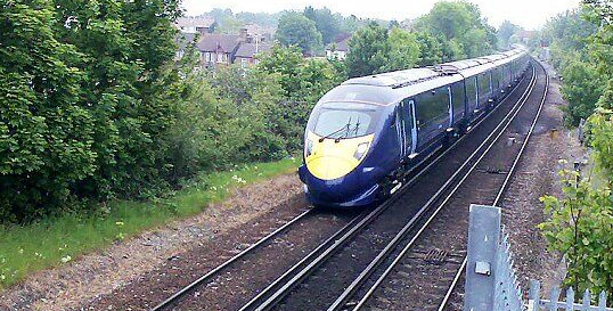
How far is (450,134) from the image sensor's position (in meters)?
22.6

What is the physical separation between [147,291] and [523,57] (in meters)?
55.9

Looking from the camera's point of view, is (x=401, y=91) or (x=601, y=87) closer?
(x=401, y=91)

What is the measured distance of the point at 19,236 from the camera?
35.7 ft

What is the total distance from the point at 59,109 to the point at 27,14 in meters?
1.57

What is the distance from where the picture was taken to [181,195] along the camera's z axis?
15.5 meters

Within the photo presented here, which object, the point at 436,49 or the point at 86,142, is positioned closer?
the point at 86,142

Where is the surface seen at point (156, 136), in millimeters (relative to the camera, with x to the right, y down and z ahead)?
(-3204, -414, 14887)

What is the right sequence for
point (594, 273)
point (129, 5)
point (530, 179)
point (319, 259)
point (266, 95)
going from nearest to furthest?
point (594, 273), point (319, 259), point (129, 5), point (530, 179), point (266, 95)

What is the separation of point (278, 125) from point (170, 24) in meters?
9.02

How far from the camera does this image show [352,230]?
44.4ft

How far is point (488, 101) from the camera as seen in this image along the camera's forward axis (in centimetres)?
3030

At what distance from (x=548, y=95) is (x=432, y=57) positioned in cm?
898

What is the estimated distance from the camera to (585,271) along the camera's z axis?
20.8ft

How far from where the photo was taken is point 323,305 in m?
9.98

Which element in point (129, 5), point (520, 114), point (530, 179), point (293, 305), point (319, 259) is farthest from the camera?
point (520, 114)

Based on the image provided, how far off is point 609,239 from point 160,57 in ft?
35.2

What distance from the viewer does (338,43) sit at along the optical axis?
7498cm

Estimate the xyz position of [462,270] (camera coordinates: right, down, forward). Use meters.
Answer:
(2.55, 1.89, 11.25)

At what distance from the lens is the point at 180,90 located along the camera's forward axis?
15.3 metres

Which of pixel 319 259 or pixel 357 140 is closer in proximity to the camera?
pixel 319 259

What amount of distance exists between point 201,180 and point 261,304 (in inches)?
291

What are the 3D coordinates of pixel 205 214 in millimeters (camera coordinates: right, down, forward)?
(-2147, 1263, 14788)
